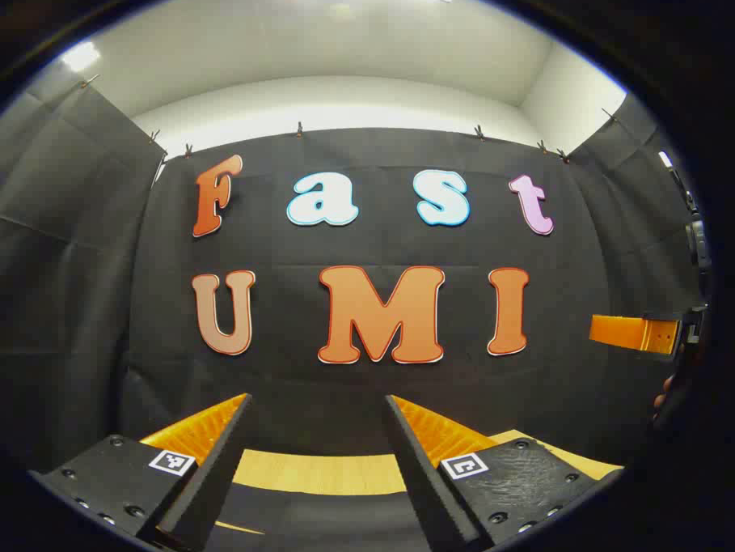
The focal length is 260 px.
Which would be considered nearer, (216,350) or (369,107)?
(216,350)

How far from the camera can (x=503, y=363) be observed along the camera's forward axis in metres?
0.656

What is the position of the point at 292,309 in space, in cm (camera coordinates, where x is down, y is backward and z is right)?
(10.8, -70.3, -21.1)

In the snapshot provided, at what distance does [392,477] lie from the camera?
0.522m

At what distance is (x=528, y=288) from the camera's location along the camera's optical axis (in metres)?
0.698

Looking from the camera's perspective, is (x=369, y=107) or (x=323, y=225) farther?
(x=369, y=107)

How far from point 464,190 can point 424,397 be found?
29.47 inches

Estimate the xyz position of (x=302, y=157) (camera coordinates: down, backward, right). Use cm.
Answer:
(-50.8, -85.4, -22.2)

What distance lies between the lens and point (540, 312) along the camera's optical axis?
0.671 m

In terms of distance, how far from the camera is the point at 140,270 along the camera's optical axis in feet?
2.346

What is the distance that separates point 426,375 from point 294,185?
81.2 cm

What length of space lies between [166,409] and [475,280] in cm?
118.2

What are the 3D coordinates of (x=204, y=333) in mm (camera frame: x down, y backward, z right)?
(206, -689, -513)

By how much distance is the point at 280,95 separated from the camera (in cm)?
103.2

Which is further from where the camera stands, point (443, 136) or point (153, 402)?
point (443, 136)

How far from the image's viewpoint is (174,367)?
0.664 metres

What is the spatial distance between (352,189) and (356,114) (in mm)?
602

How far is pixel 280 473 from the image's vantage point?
1.608 ft

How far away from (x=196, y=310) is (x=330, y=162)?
0.752m

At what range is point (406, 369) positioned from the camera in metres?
0.699

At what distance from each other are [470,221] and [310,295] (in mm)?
558
